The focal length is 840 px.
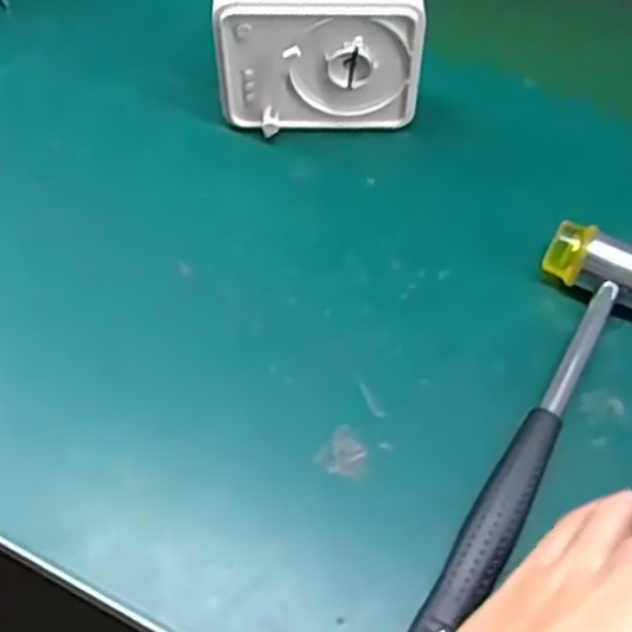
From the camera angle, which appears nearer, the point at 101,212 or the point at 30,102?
the point at 101,212

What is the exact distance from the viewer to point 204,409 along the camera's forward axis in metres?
0.438

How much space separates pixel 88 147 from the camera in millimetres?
552

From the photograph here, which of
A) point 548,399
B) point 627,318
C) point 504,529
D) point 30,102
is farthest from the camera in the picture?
point 30,102

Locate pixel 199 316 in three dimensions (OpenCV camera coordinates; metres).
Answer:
(-0.065, 0.000, 0.474)

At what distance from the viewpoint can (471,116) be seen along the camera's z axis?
0.575m

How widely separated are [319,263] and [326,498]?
148 millimetres

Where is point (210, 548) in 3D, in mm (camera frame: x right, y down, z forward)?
(-50, 110, 397)

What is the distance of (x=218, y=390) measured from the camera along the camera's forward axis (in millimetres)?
444

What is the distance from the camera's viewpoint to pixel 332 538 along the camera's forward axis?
39.3 centimetres

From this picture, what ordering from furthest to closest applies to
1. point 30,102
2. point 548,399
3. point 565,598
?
point 30,102 > point 548,399 > point 565,598

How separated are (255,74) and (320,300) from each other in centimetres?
15.4

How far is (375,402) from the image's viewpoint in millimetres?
437

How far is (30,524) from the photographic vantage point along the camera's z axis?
0.400m

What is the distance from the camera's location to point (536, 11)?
3.285ft

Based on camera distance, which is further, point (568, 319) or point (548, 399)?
point (568, 319)

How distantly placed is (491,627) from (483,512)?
0.104m

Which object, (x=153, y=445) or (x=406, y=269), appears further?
(x=406, y=269)

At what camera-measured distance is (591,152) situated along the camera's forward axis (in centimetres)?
59.7

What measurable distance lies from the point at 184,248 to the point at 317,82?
0.134 meters

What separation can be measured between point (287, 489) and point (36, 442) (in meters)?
0.131

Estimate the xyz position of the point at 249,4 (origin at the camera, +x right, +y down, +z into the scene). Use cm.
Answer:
(-3.8, -18.1, 49.0)

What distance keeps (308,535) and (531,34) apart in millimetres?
796
